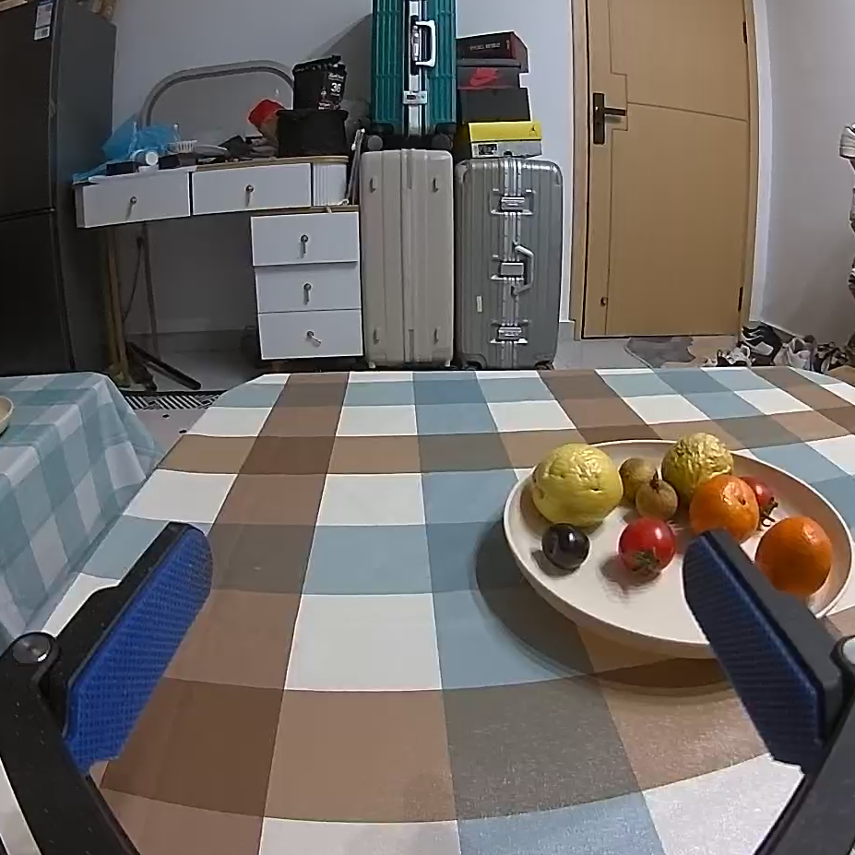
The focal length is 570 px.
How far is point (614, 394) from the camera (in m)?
0.548
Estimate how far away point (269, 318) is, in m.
1.842
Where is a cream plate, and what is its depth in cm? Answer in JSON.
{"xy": [601, 594], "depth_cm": 26.2}
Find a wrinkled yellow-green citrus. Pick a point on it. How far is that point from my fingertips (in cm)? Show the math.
Where the fingertips would meet: at (445, 510), depth ~ 13.1 cm
Wrinkled yellow-green citrus: at (576, 486), depth ~ 30.0 cm
Forward = object depth - fingertip depth = 30.0 - 13.1 = 16.9 cm
Right of the fingertips ~ 7.2 cm
Down from the fingertips ~ 3.3 cm
Straight-line distance = sqrt(forward**2 + right**2 + down**2) = sqrt(16.9**2 + 7.2**2 + 3.3**2) = 18.7 cm
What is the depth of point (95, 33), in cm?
164.9
